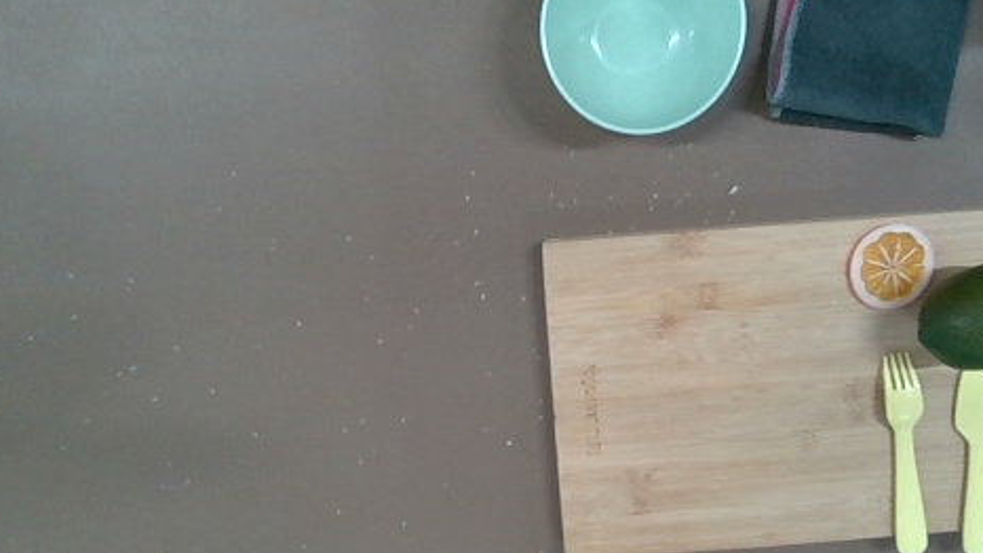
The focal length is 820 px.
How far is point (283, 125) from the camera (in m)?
0.541
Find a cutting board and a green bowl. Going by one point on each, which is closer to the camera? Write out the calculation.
Cutting board: pixel (716, 353), depth ≈ 56.4 cm
Green bowl: pixel (644, 3), depth ≈ 50.6 cm
Comparison: 50.6 < 56.4
Closer to the camera: green bowl
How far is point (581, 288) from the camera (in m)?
0.554
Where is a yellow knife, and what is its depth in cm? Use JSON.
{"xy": [973, 385], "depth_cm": 56.4}
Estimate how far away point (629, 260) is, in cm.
54.8
